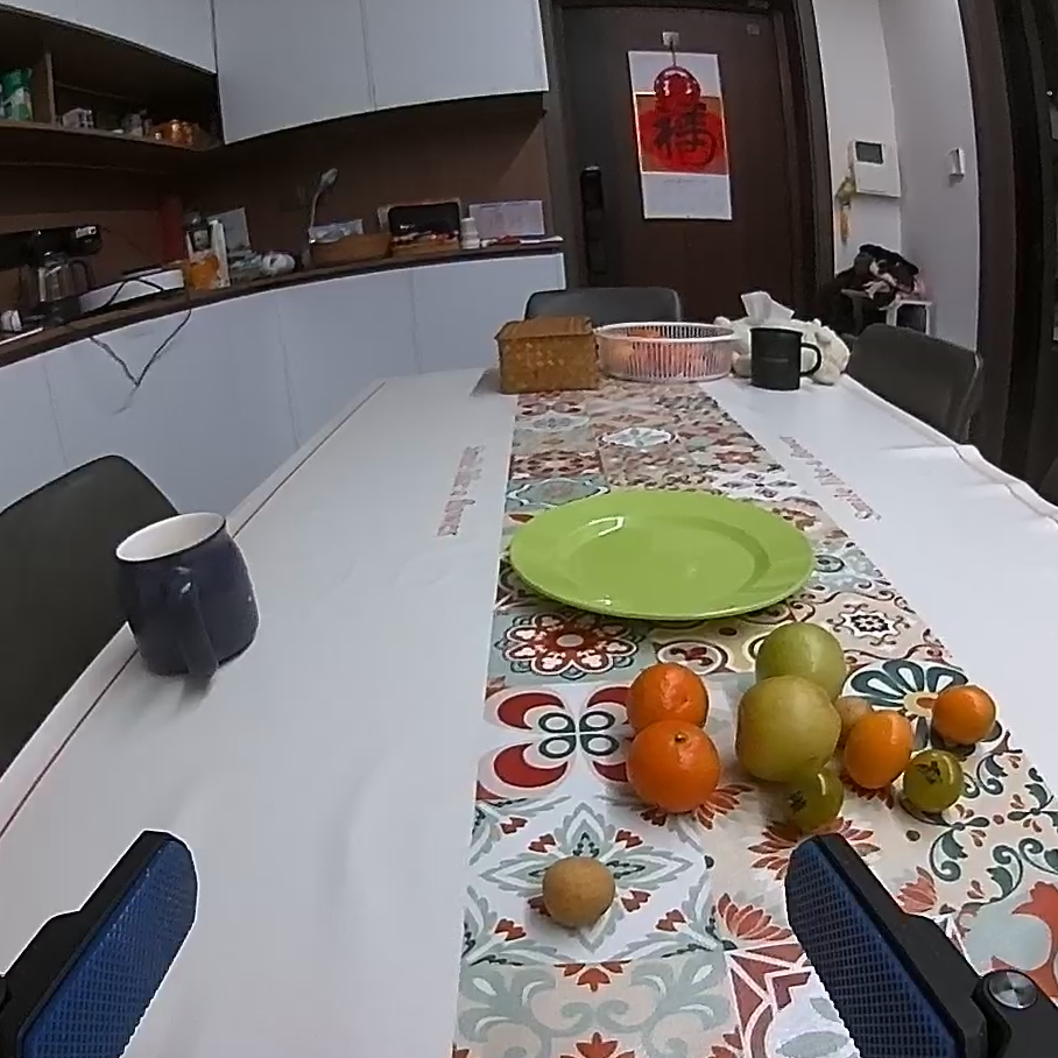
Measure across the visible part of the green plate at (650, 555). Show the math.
Physical size: about 21.6 cm
Opposite edges: (509, 551), (811, 559)
Size in the image = sqrt((811 - 509)^2 + (559 - 551)^2) = 302 px
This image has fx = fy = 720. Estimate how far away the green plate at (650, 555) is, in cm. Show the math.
Depth = focal length * physical size / size in the image = 720 * 21.6 / 302 = 51.5 cm
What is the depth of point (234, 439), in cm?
171.6
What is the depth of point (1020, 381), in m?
1.611
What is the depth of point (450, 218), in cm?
204.8
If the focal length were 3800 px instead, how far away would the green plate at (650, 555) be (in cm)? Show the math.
Depth = focal length * physical size / size in the image = 3800 * 21.6 / 302 = 271.8 cm
